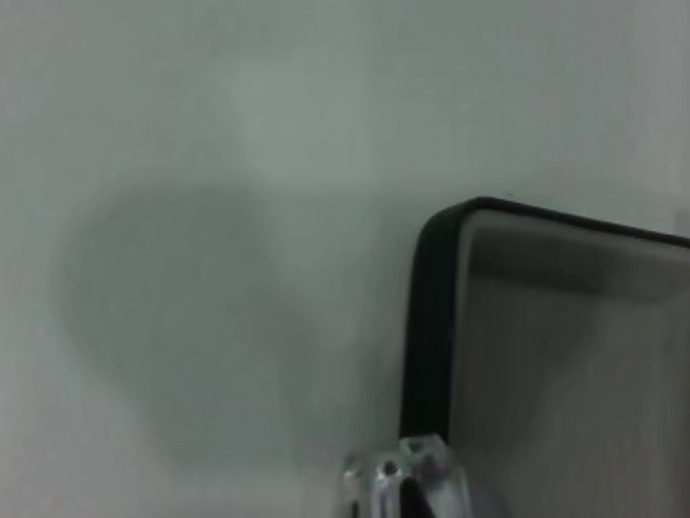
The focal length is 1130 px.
Is the surface at <282, 404> nearer than 10 cm to the camera or not? Return a boolean. false
Length of the straight line joining the surface at <679, 470> and the surface at <276, 45>? Measure in centimeters. Tell me briefly. Looks like 11.7 cm.
Estimate the distance between the camera and the surface at <276, 45>. Measure in centimeters. Tell me briefly. Close to 21.3 cm.
